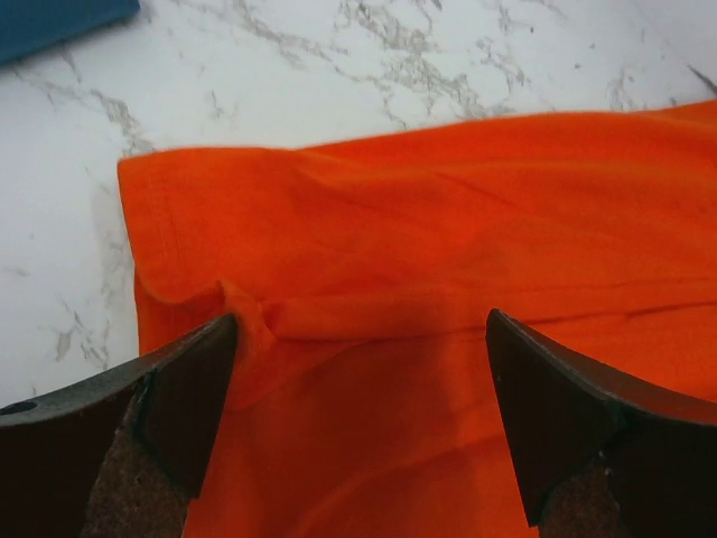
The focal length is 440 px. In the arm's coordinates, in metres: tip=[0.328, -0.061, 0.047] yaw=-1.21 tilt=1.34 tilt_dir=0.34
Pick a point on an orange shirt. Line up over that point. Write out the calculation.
Orange shirt: at (362, 258)
Going straight down, the gripper lands at: (357, 344)
Offset right in the picture ≈ 0.002 m
Offset up in the picture ≈ 0.041 m
Picture right, in the arm's axes = (cos(yaw), sin(yaw)) = (cos(-1.21), sin(-1.21)) = (0.353, -0.936)
Picture up, in the arm's axes = (-sin(yaw), cos(yaw)) = (0.936, 0.353)
Move = offset right × picture right + offset up × picture up = 0.002 × (0.353, -0.936) + 0.041 × (0.936, 0.353) = (0.039, 0.013) m
New position = tip + move = (0.328, -0.061) + (0.039, 0.013) = (0.367, -0.048) m
Distance to move = √(0.039² + 0.013²) = 0.041 m
Lined up before the move (within 0.02 m)? 0.041 ≥ 0.02, so no
